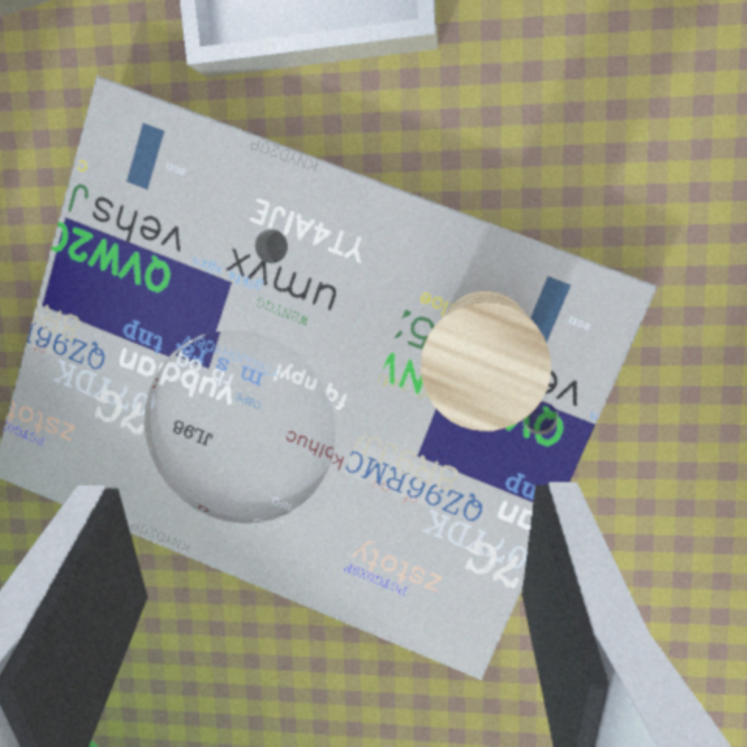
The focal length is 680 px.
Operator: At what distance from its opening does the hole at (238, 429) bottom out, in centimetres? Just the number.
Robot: 0.3
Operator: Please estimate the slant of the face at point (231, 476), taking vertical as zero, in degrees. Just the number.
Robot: 90
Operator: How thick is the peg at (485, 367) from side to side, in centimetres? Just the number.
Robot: 2.2
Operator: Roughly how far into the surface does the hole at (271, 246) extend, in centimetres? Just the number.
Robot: 1.0
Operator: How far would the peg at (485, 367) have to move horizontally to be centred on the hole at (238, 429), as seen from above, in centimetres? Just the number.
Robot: 6.8
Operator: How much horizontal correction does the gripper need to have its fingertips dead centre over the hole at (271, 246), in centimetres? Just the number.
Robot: 5.5
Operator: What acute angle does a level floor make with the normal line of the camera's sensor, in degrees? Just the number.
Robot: 77
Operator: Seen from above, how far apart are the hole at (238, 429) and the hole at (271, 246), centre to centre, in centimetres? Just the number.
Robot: 4.8
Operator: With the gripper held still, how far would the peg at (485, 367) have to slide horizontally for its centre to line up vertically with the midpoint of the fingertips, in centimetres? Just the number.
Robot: 3.3
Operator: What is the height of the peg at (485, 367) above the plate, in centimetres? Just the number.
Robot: 5.1
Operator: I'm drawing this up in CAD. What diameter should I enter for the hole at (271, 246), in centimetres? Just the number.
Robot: 0.9
